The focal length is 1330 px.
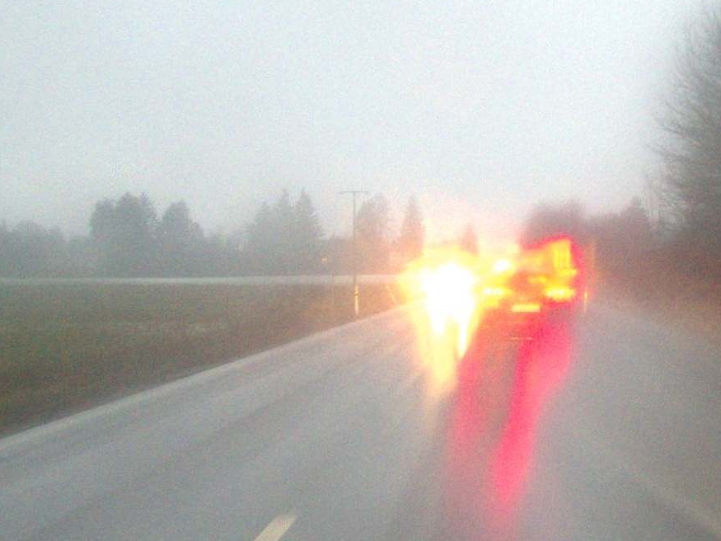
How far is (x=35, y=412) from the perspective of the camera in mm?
16839

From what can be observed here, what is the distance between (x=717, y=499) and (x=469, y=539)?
2.03 metres

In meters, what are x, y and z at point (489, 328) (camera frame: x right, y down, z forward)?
(2.26, 0.97, 23.35)

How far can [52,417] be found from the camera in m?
16.6

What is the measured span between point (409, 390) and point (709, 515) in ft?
30.5

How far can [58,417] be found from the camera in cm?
1604

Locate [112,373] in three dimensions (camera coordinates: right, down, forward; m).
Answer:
(-4.05, 1.63, 22.73)

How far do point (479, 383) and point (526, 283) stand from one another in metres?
1.88

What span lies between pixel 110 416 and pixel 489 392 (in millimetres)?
8848

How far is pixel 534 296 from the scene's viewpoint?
2316cm

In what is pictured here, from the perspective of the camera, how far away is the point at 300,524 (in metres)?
8.12

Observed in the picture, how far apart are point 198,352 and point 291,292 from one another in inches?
1445

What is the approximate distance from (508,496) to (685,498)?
1215 millimetres

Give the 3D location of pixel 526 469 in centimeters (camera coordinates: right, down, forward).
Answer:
(288, 332, 2311)

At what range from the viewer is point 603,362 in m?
23.0

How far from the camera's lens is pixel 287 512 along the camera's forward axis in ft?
27.2

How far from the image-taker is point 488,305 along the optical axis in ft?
76.5

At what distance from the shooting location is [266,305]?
62946 mm
